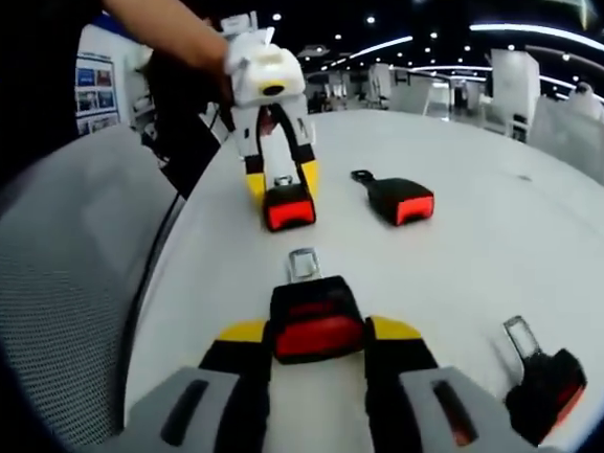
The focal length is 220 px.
Say the depth of pixel (224,277). -> 17.7 cm
What's the camera depth reading for pixel (477,258)? -> 14.4 cm
Compare the depth of pixel (491,176) and pixel (249,257); which is closer to the camera? -> pixel (249,257)
